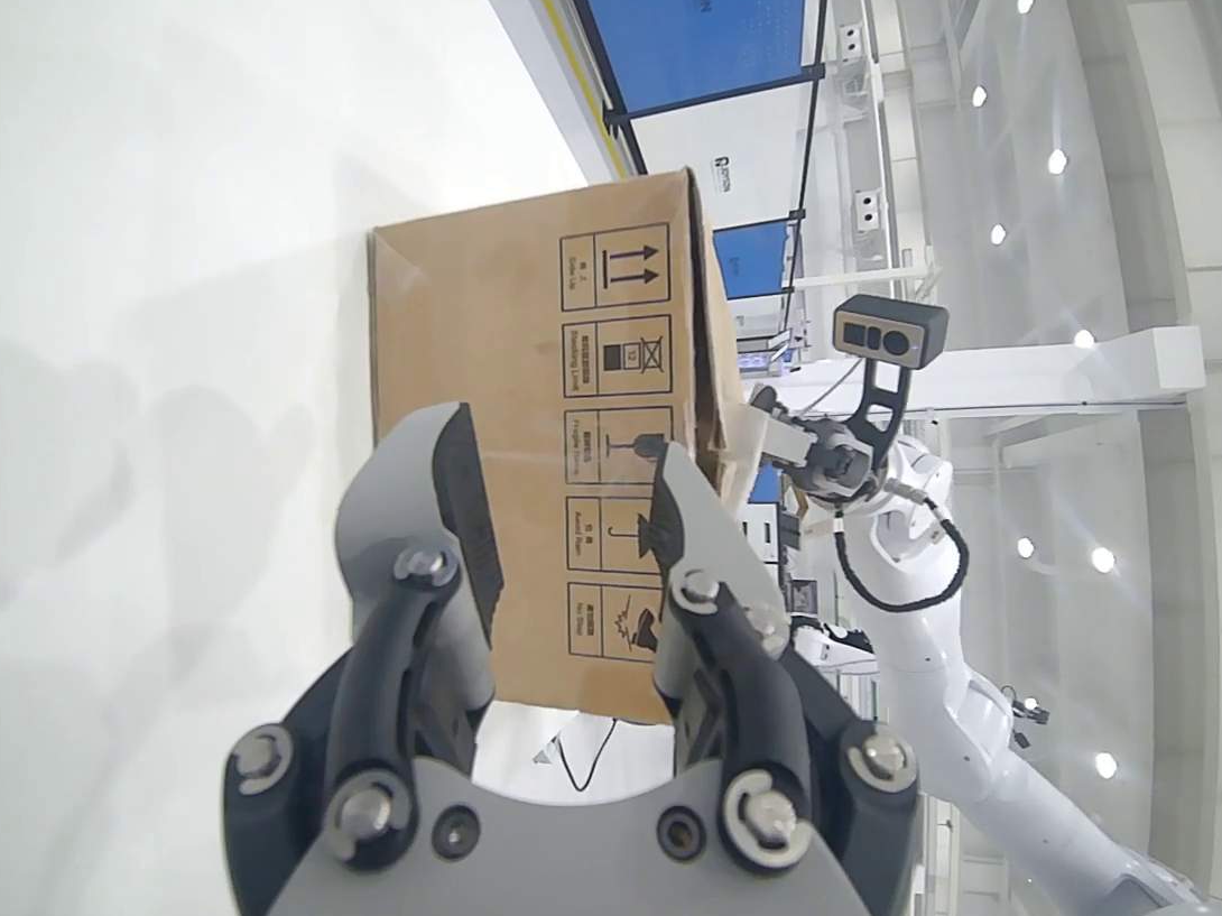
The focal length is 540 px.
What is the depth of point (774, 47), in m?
2.423
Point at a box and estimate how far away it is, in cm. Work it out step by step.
Pixel: (536, 406)
Opposite edges: (520, 200), (619, 717)
Size in pixels = sqrt((619 - 520)^2 + (717 - 200)^2) = 526 px
Real size ≈ 23.2 cm
Distance = focal length * real size / size in pixels = 540 * 23.2 / 526 = 23.8 cm
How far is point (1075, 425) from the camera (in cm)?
557.9
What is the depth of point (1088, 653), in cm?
522.8
